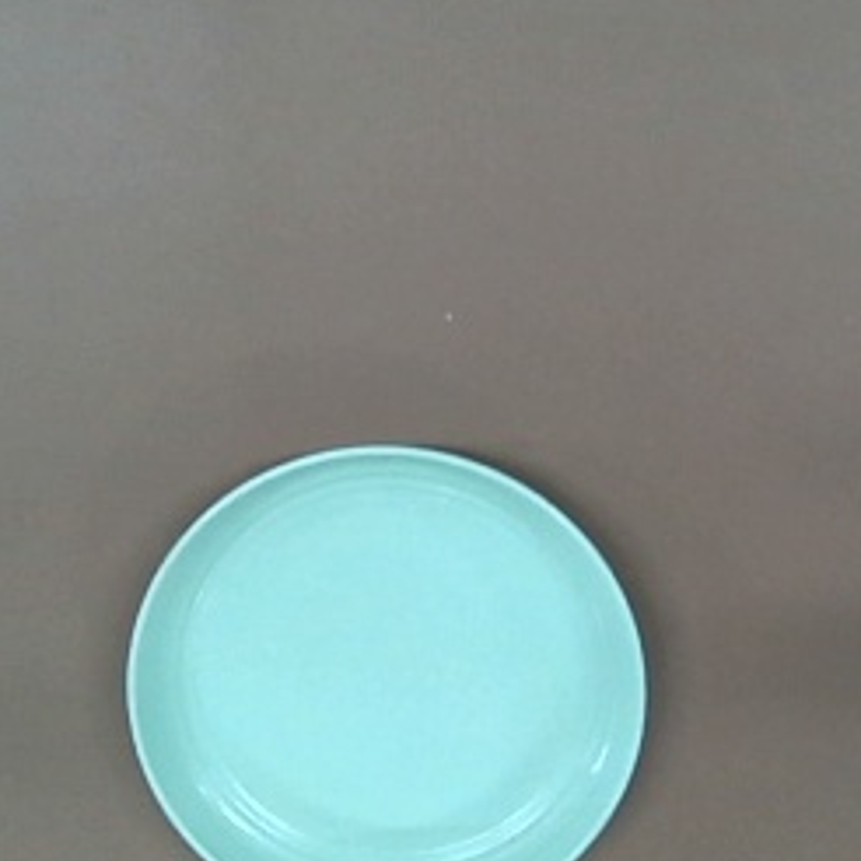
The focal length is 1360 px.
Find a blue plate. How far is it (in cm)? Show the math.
Location: (386, 680)
Edge pixels: (127, 689), (645, 689)
Size in pixels = 645 - 127 = 518 px
True size: about 19.8 cm
Distance from the camera = focal length * true size / size in pixels = 1360 * 19.8 / 518 = 52.0 cm
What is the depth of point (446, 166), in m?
0.50
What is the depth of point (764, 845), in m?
0.56
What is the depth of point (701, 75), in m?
0.49
